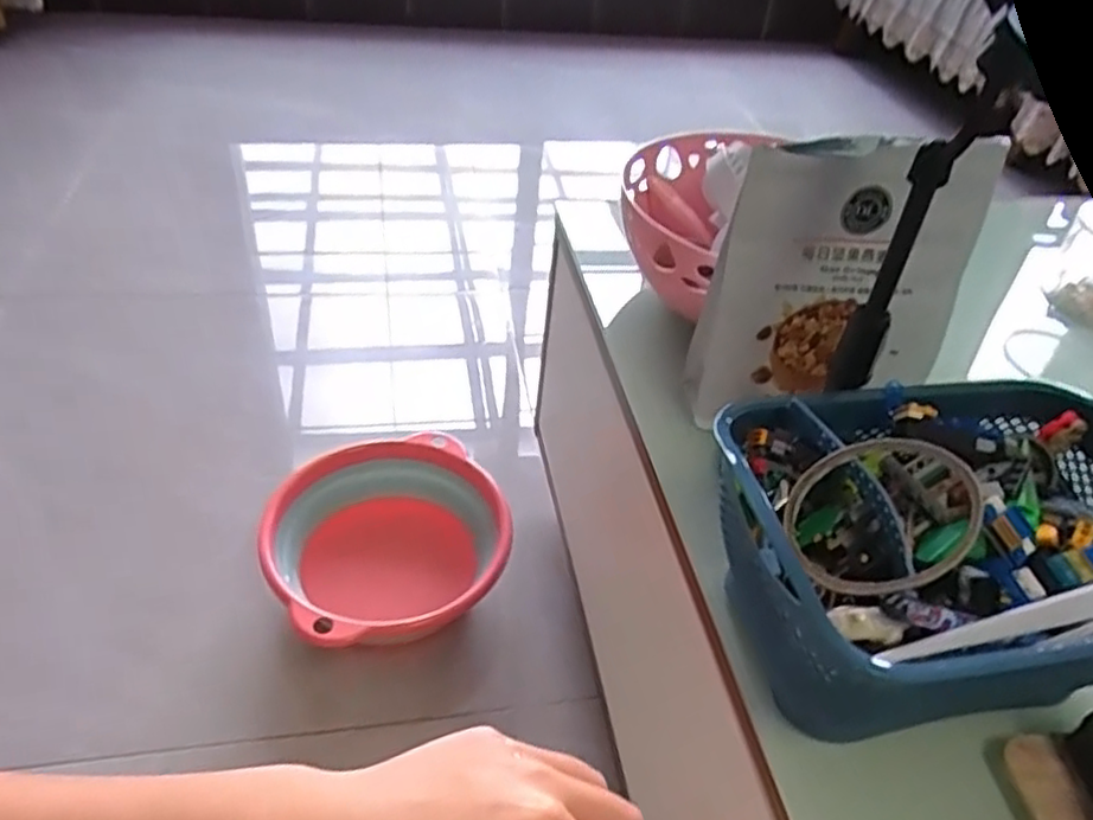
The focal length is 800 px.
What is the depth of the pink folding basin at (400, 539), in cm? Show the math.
Endpoints: (256, 539), (513, 539)
Physical span ≈ 29.2 cm
Span in pixels = 513 - 256 = 257 px
Depth = focal length · physical span / span in pixels = 800 · 29.2 / 257 = 90.9 cm
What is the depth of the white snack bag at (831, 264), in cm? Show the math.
Endpoints: (694, 420), (1008, 141)
Physical span ≈ 28.6 cm
Span in pixels = √((1008 - 694)² + (420 - 141)²) = 420 px
Depth = focal length · physical span / span in pixels = 800 · 28.6 / 420 = 54.5 cm
